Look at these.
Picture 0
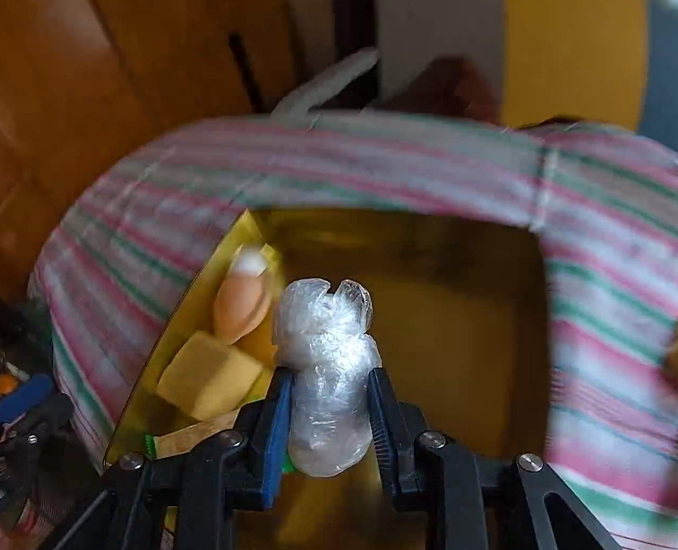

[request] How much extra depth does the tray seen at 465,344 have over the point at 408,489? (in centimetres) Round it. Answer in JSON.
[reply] {"result_cm": 17}
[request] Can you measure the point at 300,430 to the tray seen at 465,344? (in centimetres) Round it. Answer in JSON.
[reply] {"result_cm": 17}
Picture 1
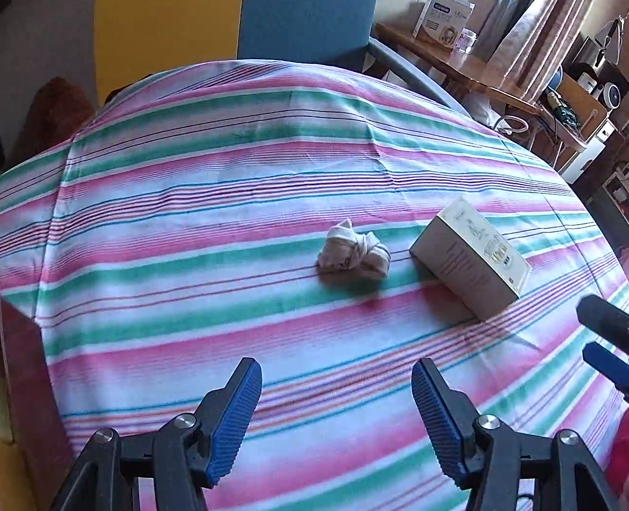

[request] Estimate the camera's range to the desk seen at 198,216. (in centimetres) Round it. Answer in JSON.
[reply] {"result_cm": 23}
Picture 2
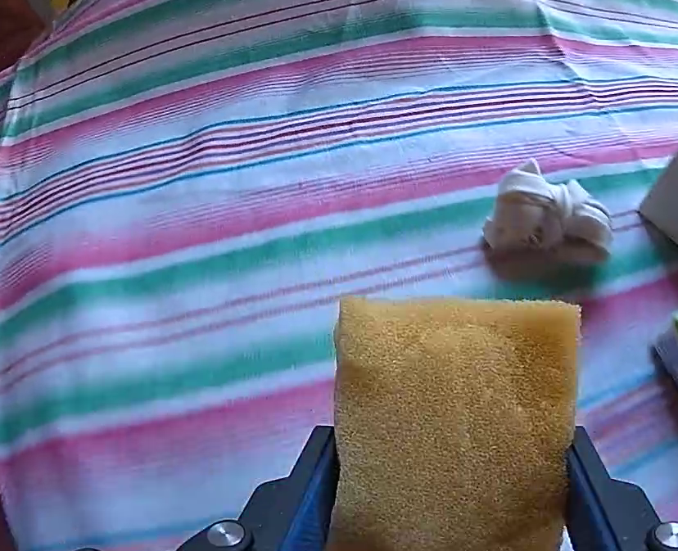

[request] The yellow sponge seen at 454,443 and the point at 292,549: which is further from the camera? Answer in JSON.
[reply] {"result": "yellow sponge seen at 454,443"}
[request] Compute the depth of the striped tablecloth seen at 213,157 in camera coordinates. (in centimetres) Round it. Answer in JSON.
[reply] {"result_cm": 23}
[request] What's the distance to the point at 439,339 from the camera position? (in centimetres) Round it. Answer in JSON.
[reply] {"result_cm": 11}
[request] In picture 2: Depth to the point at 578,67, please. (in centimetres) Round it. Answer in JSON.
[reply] {"result_cm": 28}
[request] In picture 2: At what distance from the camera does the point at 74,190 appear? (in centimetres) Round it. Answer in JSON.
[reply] {"result_cm": 23}
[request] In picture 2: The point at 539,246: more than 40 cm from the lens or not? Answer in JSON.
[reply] {"result": false}
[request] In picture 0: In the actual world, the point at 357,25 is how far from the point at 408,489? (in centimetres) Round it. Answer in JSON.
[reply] {"result_cm": 113}
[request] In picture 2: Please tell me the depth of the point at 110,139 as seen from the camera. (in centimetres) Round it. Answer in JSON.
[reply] {"result_cm": 24}
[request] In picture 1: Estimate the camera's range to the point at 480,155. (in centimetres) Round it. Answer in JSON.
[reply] {"result_cm": 40}
